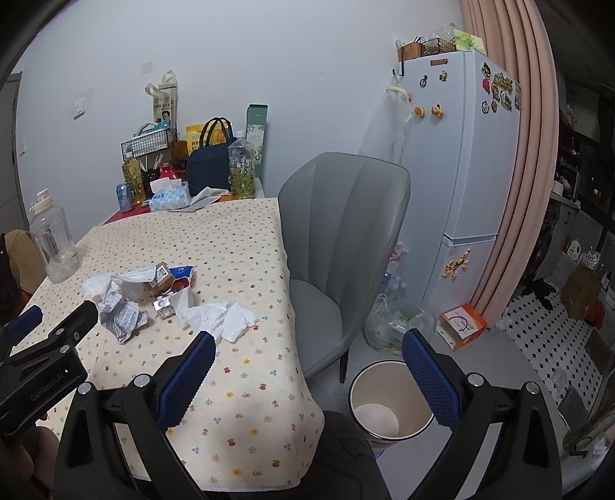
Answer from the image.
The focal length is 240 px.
- Between the spot at pixel (418, 400) and the spot at pixel (138, 302), which is at greater depth? Use a full sentence.
- From the camera's viewpoint, the farther of the spot at pixel (418, 400) and the spot at pixel (138, 302) is the spot at pixel (418, 400).
- distance from camera to the spot at pixel (333, 119)? Use a full sentence.
- Measured from the camera, the spot at pixel (333, 119) is 103.9 cm away.
- the depth at the spot at pixel (421, 257)? Use a full sentence.
- The spot at pixel (421, 257) lies at roughly 110.5 cm from the camera.
- The spot at pixel (461, 169) from the spot at pixel (421, 257), distance? Use a full sentence.
- As the crow flies, the spot at pixel (461, 169) to the spot at pixel (421, 257) is 49.6 cm.
- Does the spot at pixel (246, 276) appear closer to the camera than the spot at pixel (461, 169) in this picture?
- yes
- Tell me how far into the scene the spot at pixel (321, 212) sits, measured from the camera. Use a full sentence.
- The depth at the spot at pixel (321, 212) is 76.7 cm.
